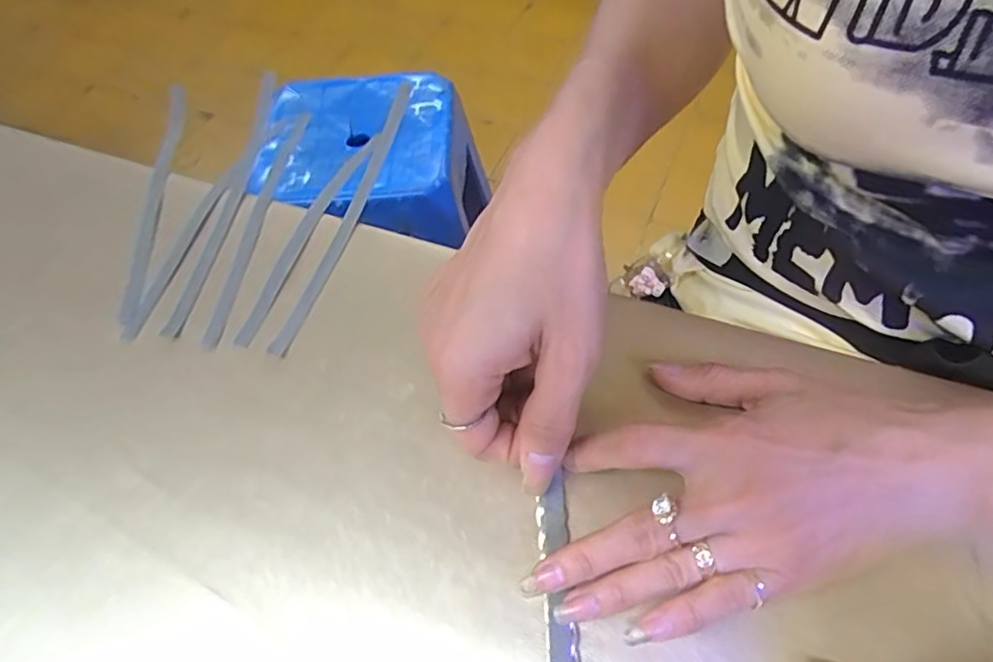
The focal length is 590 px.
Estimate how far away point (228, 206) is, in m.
0.343
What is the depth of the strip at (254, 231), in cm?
33.5
